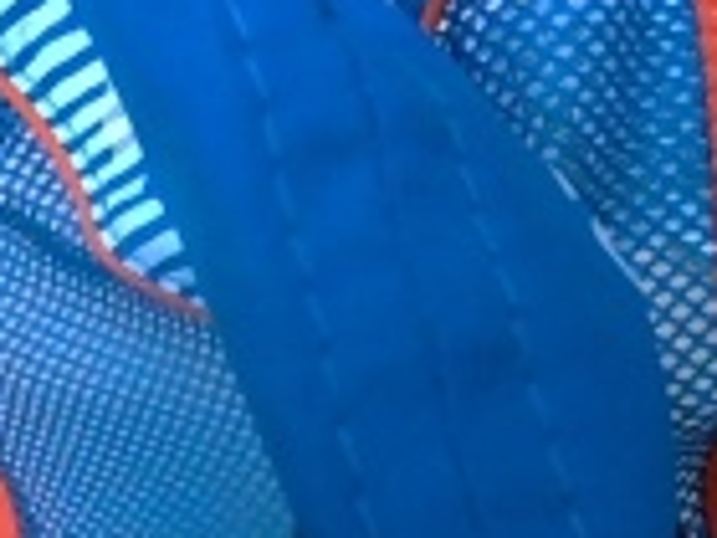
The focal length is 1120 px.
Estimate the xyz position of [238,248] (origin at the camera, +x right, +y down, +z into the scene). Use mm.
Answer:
(-7, -1, 69)

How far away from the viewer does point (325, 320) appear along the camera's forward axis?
2.63 inches

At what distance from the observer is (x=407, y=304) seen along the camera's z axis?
6.7cm

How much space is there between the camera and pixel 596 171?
102 mm

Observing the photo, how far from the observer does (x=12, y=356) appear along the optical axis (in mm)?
114

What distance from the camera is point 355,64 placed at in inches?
2.80

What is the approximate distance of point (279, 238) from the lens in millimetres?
68

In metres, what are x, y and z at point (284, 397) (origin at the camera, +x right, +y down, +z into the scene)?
(-0.004, 0.008, 0.067)

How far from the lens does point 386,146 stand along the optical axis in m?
0.070

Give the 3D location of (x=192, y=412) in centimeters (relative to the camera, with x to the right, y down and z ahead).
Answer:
(-1.6, 1.4, 10.8)

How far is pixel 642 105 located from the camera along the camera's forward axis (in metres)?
0.102

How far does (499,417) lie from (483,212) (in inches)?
0.50

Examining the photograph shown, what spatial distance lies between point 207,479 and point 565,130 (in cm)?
4.8

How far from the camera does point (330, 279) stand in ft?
0.221
